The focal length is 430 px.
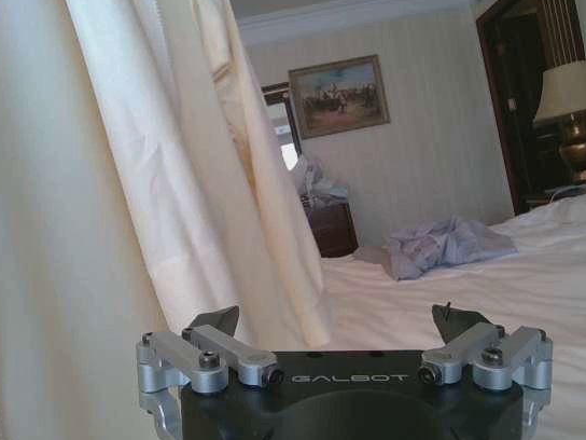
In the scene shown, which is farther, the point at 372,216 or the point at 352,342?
the point at 372,216

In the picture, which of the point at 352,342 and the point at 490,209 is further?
the point at 490,209

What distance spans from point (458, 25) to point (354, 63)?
0.977 meters

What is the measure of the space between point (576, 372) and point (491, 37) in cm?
366.9

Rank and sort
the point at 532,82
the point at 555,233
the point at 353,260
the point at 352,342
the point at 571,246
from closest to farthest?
the point at 352,342, the point at 571,246, the point at 555,233, the point at 353,260, the point at 532,82

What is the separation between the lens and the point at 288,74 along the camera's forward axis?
3.534 metres

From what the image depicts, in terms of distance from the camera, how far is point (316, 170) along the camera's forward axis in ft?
10.328

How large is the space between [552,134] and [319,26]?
2.118 m

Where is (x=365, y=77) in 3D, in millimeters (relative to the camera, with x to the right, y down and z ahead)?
(616, -1207, 3562)

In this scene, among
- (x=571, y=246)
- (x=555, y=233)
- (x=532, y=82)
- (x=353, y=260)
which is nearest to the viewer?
(x=571, y=246)

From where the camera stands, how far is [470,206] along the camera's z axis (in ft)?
11.954

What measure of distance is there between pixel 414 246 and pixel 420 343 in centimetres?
58.9

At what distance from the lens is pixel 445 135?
3.614 m

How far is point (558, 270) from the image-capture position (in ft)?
2.997

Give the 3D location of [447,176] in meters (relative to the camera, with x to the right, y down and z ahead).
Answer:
(1.342, -0.378, 3.627)

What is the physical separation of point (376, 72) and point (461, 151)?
1001 millimetres

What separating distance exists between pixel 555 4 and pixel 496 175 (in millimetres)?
1423

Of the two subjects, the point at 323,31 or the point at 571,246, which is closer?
the point at 571,246

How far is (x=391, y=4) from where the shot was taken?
11.674 feet

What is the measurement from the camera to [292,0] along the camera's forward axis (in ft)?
10.887

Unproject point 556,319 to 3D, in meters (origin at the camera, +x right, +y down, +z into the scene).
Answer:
(0.437, 0.166, 0.683)

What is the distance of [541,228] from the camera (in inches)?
60.45

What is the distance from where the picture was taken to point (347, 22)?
354.6 centimetres
